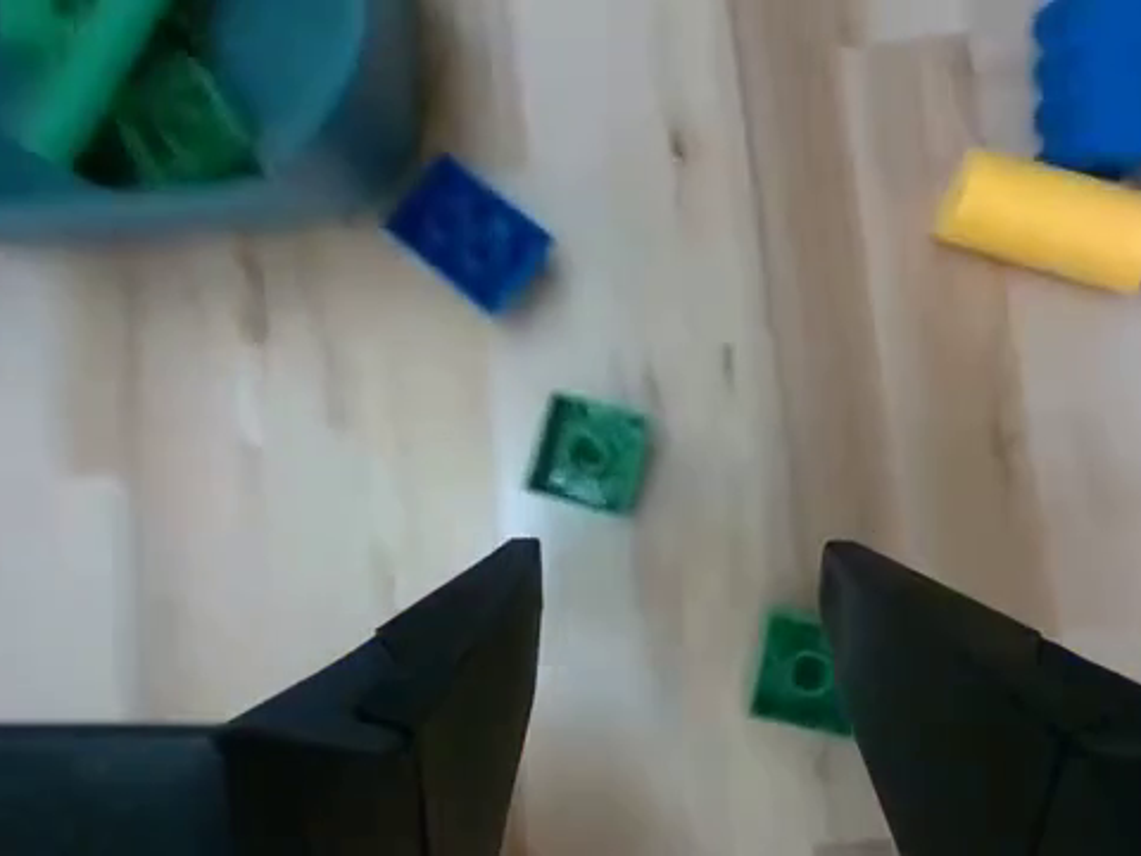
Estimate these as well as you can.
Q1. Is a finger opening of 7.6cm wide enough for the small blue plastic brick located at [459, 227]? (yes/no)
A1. yes

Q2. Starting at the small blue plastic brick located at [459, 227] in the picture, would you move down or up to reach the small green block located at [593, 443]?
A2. down

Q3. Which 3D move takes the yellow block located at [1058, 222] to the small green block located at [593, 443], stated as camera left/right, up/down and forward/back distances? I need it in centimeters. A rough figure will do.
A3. left: 14cm, down: 7cm, forward: 1cm

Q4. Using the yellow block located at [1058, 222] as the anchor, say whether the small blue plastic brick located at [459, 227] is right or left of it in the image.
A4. left

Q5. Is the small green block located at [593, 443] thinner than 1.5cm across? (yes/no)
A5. no

